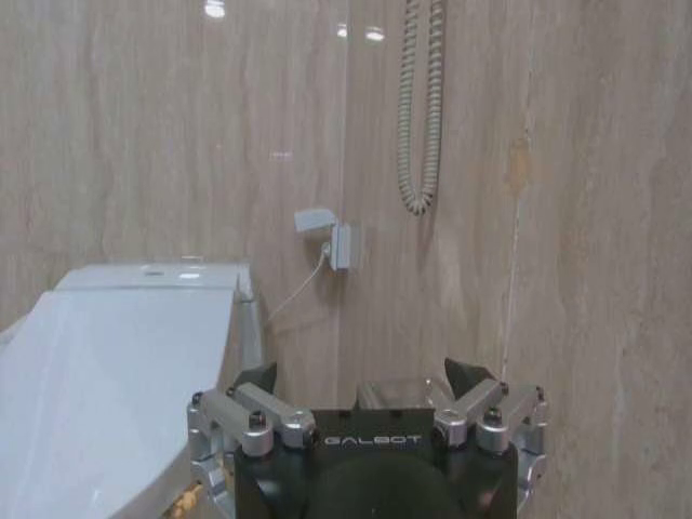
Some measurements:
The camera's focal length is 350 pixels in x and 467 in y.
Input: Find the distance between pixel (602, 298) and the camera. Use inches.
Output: 7 in, roughly.
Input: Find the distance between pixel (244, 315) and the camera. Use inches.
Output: 28 in, roughly.
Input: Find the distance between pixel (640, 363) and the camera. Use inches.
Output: 7 in, roughly.
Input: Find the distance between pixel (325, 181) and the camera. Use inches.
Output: 33 in, roughly.
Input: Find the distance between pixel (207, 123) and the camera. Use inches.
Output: 31 in, roughly.
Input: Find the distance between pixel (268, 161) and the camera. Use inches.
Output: 32 in, roughly.
